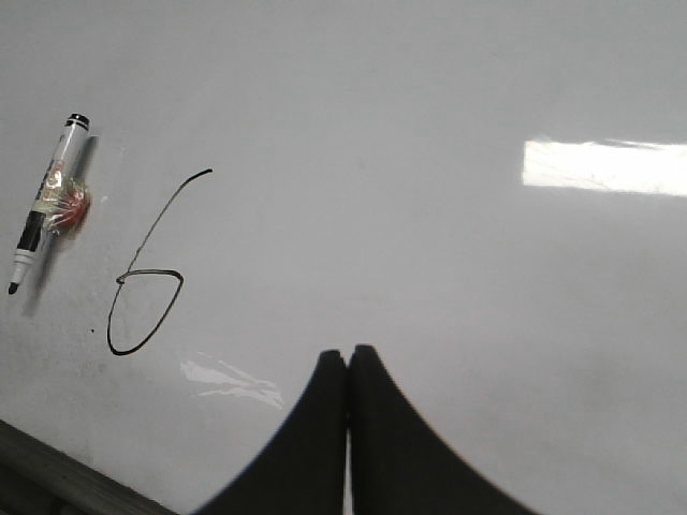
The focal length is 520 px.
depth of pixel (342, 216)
11.7 in
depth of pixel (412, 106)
11.8 in
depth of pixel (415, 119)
11.7 in
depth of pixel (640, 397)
8.2 in
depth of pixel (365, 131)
12.2 in
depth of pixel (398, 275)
10.6 in
